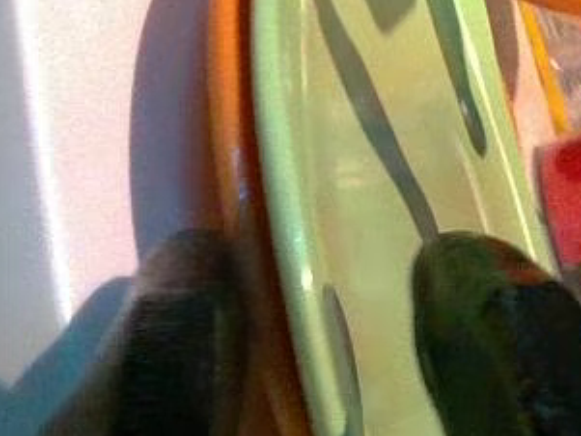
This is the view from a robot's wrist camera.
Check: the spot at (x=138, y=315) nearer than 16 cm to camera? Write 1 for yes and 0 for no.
1

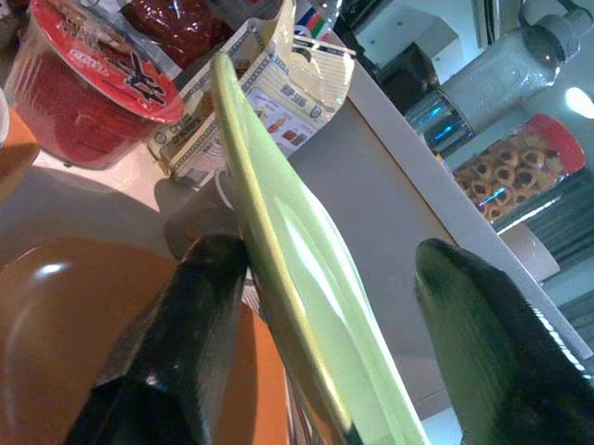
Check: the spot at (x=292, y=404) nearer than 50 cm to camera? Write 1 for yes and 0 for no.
1

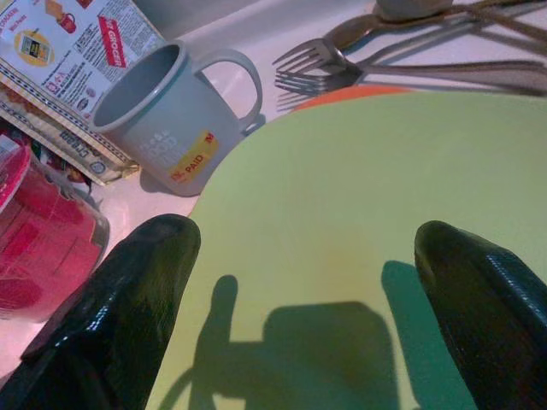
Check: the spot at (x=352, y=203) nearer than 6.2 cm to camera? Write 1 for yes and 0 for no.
0

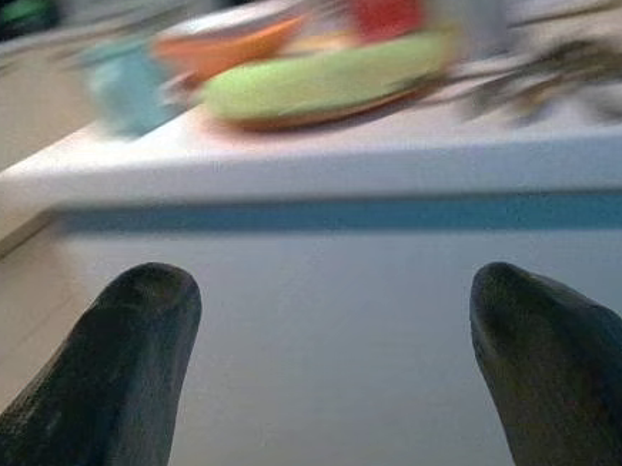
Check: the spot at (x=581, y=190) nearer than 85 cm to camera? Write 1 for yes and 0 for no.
1

